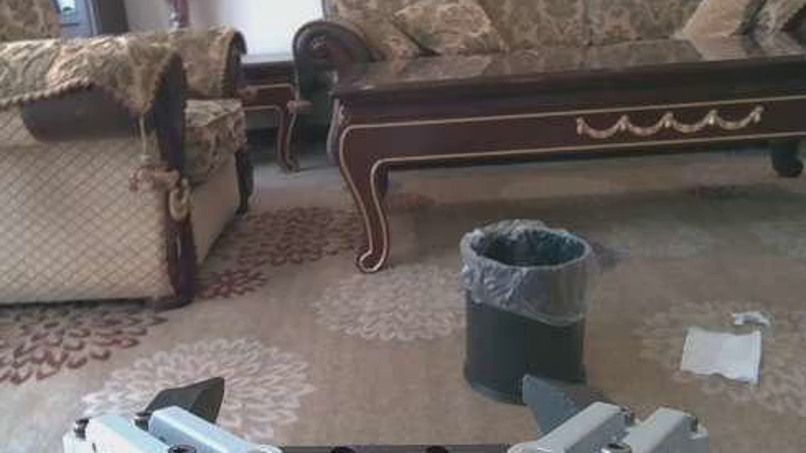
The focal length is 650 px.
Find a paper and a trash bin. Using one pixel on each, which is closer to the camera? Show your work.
Paper: pixel (711, 354), depth ≈ 124.5 cm
Trash bin: pixel (528, 274), depth ≈ 106.0 cm
Depths: 106.0 < 124.5
Answer: trash bin
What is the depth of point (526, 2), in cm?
316.6
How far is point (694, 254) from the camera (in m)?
1.727
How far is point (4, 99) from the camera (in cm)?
131.8
